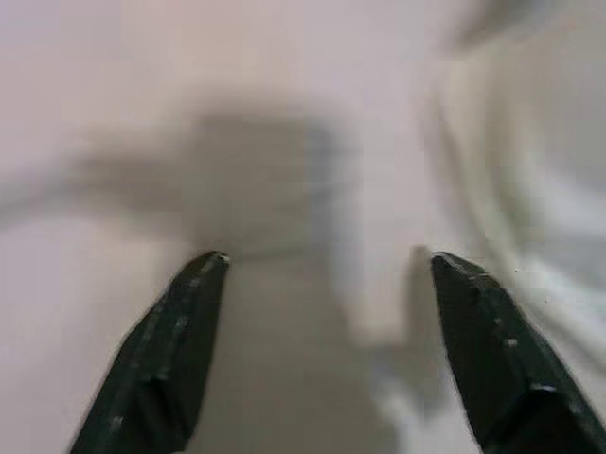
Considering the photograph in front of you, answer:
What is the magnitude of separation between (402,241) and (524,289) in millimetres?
37

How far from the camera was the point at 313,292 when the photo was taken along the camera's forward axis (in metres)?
0.111

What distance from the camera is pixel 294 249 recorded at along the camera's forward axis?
112 millimetres

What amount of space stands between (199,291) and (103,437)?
32 millimetres

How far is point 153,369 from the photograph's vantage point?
0.068 metres

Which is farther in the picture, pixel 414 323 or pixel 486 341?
pixel 414 323

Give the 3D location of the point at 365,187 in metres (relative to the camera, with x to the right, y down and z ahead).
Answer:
(0.019, -0.012, 0.120)

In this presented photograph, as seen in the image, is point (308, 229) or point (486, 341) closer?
point (486, 341)

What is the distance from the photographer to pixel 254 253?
109 millimetres

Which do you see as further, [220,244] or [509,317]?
[220,244]

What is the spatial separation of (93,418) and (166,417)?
14mm

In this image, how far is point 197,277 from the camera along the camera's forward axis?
87 millimetres

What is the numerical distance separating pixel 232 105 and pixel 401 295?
75mm

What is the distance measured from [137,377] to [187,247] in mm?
43

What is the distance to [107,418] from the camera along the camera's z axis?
62 millimetres

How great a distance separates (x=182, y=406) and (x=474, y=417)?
2.34 inches

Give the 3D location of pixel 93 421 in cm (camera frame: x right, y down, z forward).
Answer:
(-3.4, 3.2, 6.2)

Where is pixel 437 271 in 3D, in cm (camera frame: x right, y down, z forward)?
(3.4, 1.2, 9.8)

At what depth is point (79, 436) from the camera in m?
0.061

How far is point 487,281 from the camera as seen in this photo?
0.287ft

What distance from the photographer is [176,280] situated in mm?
87
